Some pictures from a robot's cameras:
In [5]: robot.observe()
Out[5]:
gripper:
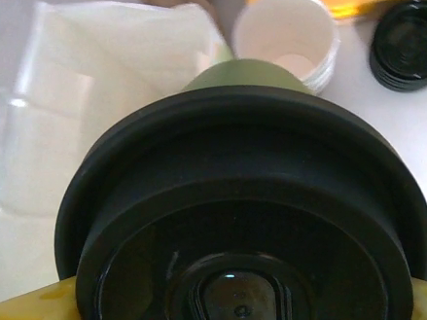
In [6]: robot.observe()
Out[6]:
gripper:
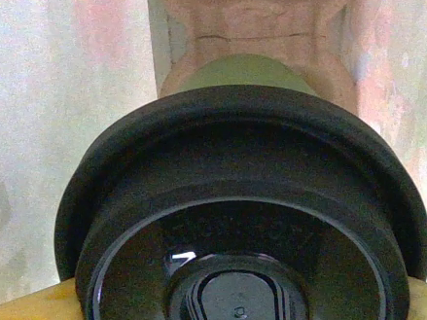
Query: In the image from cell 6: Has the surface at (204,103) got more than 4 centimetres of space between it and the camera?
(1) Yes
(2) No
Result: 1
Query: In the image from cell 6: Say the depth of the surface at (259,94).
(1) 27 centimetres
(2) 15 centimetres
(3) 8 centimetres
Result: 3
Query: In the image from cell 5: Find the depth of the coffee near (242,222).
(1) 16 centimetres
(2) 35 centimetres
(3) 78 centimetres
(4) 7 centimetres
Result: 4
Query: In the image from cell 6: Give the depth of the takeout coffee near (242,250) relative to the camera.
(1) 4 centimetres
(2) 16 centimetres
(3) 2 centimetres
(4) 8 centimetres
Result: 4
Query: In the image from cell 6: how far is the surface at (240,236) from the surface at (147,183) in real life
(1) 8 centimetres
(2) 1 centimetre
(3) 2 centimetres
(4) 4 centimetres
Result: 3
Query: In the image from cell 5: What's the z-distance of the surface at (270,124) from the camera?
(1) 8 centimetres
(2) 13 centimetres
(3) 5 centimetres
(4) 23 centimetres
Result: 1
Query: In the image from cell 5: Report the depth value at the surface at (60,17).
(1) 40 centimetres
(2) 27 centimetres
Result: 2
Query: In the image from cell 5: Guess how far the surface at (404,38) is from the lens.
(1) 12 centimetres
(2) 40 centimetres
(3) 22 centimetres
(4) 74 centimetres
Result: 2
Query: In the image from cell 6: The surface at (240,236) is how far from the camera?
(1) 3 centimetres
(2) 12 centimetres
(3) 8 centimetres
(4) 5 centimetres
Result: 3
